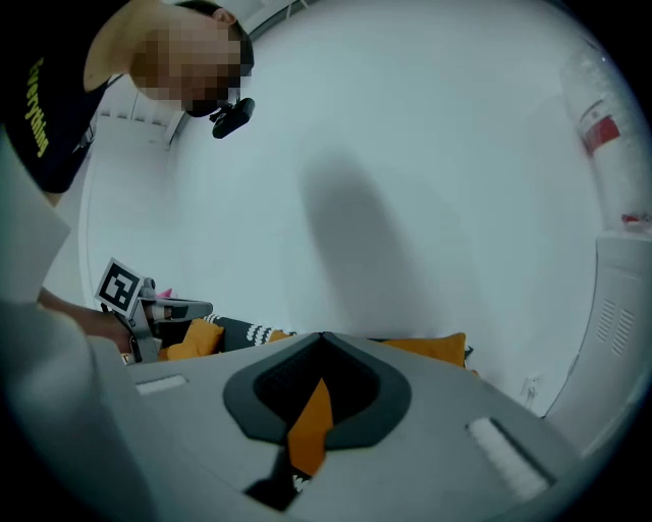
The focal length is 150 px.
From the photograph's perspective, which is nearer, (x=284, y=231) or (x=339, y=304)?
(x=339, y=304)

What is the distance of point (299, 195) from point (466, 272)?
517 millimetres

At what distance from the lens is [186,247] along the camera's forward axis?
1.02 metres

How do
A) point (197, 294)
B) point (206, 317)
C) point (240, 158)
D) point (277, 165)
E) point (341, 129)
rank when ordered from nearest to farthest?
point (341, 129) < point (277, 165) < point (240, 158) < point (206, 317) < point (197, 294)

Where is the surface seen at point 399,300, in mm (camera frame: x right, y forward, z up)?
(190, 372, -108)

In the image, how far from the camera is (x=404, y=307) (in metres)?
0.37

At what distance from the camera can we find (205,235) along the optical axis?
2.703 ft

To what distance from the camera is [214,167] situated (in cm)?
72.0

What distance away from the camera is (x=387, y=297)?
0.39 metres

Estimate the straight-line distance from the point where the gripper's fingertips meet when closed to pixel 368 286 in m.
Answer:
0.33

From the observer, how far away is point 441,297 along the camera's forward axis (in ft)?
1.06

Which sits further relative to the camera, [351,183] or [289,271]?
[289,271]

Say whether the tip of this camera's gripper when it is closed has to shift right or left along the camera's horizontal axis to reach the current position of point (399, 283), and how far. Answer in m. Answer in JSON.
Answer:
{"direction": "right", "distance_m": 0.193}

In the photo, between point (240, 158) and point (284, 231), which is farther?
point (240, 158)

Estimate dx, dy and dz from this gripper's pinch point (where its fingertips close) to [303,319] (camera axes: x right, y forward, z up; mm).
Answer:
(-78, 421, -166)

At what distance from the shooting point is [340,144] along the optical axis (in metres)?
0.39

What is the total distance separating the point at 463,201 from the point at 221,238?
98.6 centimetres

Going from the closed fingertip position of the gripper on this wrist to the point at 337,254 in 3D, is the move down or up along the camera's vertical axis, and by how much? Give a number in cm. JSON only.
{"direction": "up", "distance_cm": 6.5}

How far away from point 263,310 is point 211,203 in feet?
2.28

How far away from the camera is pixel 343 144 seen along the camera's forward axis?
387mm

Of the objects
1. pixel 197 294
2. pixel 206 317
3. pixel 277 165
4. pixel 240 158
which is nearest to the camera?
pixel 277 165

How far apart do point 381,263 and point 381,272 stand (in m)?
0.02

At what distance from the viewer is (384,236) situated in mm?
374

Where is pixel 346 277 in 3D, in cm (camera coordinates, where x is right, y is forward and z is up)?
(5.7, 43.4, -5.5)

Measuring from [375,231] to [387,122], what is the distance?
309mm

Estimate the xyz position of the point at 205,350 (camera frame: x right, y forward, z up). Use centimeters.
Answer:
(-62.3, 59.9, -47.0)

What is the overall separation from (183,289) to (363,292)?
69.95 inches
